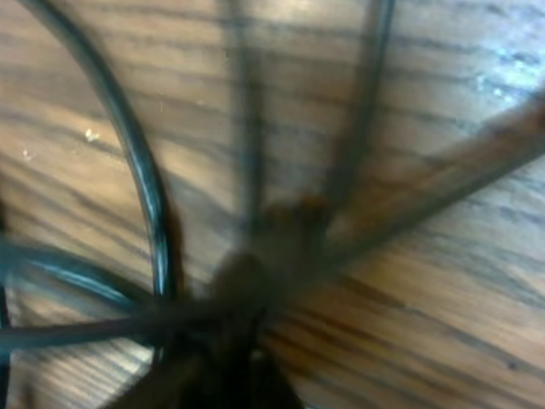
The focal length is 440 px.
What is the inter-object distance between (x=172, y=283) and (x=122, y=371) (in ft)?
0.094

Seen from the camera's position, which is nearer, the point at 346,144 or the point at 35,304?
the point at 346,144

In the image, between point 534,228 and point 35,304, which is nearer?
point 534,228

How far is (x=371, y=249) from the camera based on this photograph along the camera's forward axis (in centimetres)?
9.0

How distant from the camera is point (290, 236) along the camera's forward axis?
9.3 centimetres

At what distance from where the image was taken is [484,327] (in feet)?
0.286

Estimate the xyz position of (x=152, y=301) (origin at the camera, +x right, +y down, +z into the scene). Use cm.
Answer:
(-2.9, 2.3, 10.2)

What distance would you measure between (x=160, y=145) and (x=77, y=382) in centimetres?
6.7

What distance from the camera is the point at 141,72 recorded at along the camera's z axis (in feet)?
0.311

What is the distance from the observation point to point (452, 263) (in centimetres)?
8.7

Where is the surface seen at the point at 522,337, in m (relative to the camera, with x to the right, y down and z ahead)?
(0.047, 0.025, 0.086)

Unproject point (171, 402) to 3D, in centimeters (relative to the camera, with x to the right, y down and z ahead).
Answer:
(-1.5, 2.9, 6.4)

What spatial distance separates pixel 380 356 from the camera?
93 millimetres

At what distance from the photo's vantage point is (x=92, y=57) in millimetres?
97

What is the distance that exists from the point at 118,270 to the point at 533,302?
87 millimetres

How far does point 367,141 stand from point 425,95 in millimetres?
13

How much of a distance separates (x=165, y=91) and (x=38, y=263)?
56 millimetres

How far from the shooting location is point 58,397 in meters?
0.114

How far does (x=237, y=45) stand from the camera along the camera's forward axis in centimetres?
9.0

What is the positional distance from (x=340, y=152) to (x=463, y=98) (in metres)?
0.024
